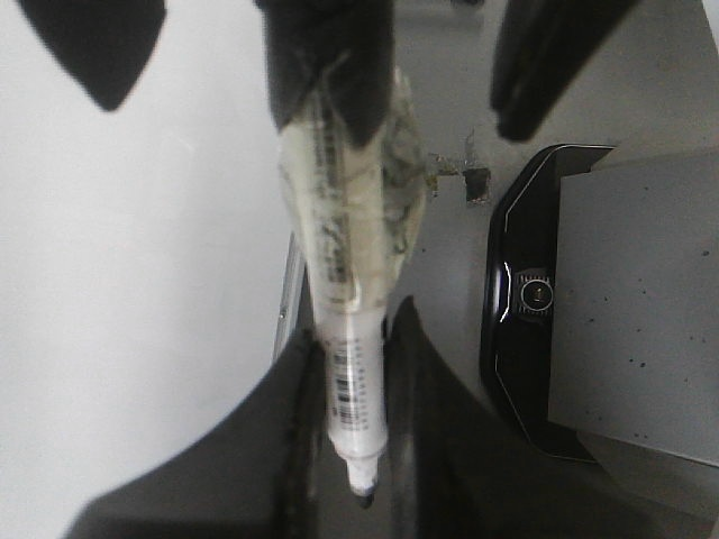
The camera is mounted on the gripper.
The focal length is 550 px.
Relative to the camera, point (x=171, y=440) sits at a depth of 351 mm.
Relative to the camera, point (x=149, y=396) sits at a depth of 339 mm.
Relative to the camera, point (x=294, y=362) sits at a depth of 104 mm.
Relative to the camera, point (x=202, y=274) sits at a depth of 362 mm.
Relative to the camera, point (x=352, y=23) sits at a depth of 79 mm.
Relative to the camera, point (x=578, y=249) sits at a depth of 802 mm.
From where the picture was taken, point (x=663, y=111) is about 1072 mm away.
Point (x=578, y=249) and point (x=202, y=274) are 608 mm apart.
